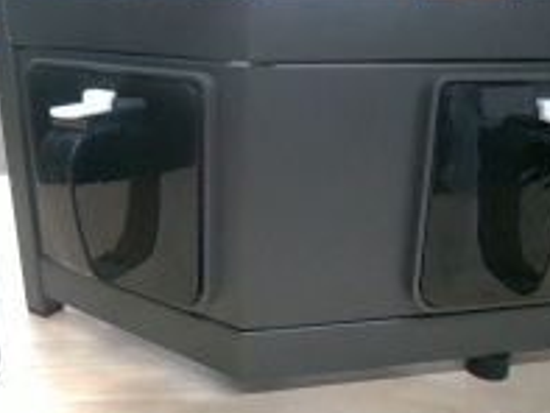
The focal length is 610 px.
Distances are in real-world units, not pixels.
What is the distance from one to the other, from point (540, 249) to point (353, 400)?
0.07 m

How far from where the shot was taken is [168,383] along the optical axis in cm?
18.6

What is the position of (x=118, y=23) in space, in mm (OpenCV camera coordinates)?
(-42, -49, 158)

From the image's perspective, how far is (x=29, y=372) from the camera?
0.19 metres

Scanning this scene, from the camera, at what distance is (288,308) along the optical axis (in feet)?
0.55

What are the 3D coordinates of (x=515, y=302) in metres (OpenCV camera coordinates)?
(0.073, 0.030, 0.192)

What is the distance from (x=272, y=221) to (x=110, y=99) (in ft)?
0.18

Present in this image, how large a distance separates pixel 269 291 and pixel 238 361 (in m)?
0.02

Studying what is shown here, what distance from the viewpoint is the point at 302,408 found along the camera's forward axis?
0.18 m

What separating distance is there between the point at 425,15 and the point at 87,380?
0.469ft

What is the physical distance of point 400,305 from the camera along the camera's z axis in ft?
0.59

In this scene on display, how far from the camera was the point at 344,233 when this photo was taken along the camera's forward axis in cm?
16.6

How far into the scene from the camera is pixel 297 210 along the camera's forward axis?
0.521ft

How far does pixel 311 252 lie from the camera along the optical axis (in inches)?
6.48

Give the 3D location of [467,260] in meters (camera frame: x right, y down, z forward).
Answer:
(0.055, 0.016, 0.180)

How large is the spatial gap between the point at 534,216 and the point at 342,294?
5.7 cm

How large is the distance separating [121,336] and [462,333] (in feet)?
0.37

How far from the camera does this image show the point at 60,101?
17.4 cm
